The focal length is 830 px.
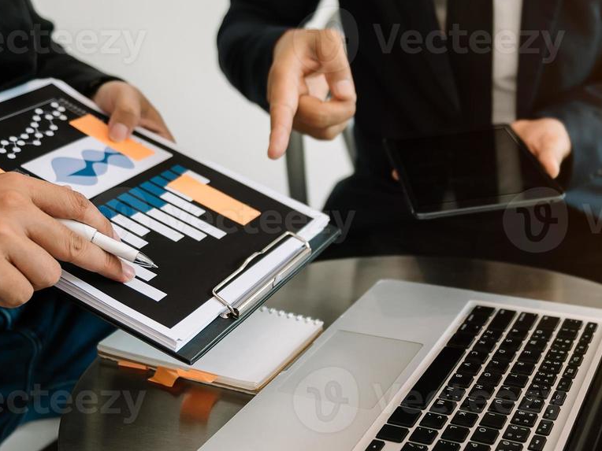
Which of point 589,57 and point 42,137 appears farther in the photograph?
point 589,57

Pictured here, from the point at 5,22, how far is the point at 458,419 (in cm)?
73

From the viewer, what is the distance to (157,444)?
0.73m

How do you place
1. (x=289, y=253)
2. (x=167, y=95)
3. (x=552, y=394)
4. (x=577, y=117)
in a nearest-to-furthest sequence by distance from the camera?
1. (x=552, y=394)
2. (x=289, y=253)
3. (x=577, y=117)
4. (x=167, y=95)

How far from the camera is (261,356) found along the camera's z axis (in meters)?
0.81

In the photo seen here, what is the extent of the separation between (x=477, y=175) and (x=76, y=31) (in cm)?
115

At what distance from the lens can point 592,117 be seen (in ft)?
3.76

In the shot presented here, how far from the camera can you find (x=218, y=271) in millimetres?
778

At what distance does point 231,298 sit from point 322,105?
34cm

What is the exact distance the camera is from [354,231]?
1.28m

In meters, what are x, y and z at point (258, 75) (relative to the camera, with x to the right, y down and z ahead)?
(-0.06, -0.22, 1.23)

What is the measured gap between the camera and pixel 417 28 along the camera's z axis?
4.25 feet

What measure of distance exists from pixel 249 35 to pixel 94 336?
20.2 inches

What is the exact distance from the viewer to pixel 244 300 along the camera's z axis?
30.0 inches

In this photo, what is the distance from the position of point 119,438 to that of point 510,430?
343mm

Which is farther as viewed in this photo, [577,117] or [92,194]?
[577,117]

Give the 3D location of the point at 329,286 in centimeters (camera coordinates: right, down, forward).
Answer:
(4, 8, 102)

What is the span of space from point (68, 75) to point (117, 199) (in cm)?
40

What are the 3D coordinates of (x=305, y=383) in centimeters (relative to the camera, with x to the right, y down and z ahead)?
(0, 14, 76)

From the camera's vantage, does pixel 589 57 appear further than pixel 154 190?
Yes

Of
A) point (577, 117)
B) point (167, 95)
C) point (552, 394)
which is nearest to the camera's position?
point (552, 394)

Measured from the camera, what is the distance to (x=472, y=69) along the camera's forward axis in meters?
1.29

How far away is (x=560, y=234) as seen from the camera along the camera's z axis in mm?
1198
